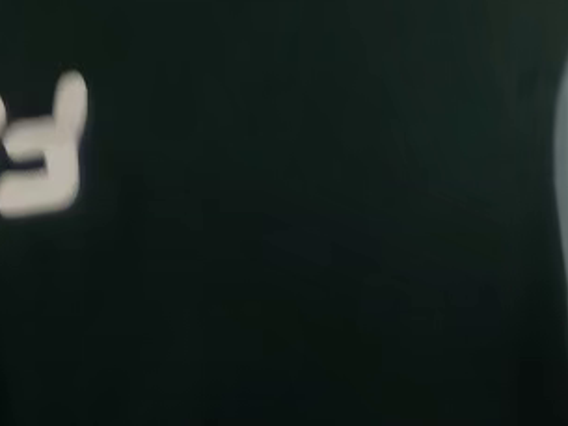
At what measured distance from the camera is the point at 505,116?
11.56 inches

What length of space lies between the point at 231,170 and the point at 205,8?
5.9cm

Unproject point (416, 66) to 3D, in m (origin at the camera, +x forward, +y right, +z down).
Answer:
(0.312, 0.036, -0.040)

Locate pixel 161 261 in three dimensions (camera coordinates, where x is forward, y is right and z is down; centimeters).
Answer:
(33.4, -3.7, 1.4)

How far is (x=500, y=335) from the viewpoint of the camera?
27.4 cm

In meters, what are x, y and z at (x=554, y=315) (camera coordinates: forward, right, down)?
(0.269, 0.064, 0.024)

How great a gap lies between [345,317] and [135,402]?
0.070 meters

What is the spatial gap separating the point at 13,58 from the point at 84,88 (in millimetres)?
39

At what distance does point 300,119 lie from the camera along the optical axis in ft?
1.070

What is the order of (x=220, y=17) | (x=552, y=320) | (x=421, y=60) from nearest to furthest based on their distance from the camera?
(x=552, y=320) < (x=421, y=60) < (x=220, y=17)

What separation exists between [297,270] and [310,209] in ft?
0.059

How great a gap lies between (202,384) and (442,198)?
8.4 centimetres

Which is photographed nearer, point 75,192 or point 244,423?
point 244,423

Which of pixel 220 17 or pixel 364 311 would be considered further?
pixel 220 17

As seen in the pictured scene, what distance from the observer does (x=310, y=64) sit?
1.084 feet

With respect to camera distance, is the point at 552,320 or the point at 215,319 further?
the point at 215,319

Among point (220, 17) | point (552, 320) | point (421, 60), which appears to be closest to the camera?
point (552, 320)

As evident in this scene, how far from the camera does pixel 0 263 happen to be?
14.48 inches

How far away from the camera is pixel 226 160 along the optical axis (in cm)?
33.5

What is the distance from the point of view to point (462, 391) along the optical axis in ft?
0.898

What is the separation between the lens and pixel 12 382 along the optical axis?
348 millimetres

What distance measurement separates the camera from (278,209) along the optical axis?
31.9 centimetres

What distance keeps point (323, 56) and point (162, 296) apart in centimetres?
8.4
